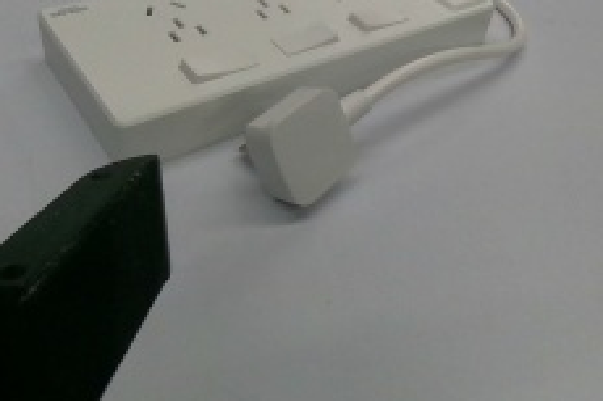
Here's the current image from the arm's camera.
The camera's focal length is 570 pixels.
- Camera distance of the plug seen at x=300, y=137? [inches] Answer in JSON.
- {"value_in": 8}
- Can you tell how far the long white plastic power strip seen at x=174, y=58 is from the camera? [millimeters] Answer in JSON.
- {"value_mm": 233}
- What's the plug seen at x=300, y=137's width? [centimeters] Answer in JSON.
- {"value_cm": 4}
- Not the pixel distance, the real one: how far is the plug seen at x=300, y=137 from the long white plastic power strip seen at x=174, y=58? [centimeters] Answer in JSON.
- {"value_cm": 7}
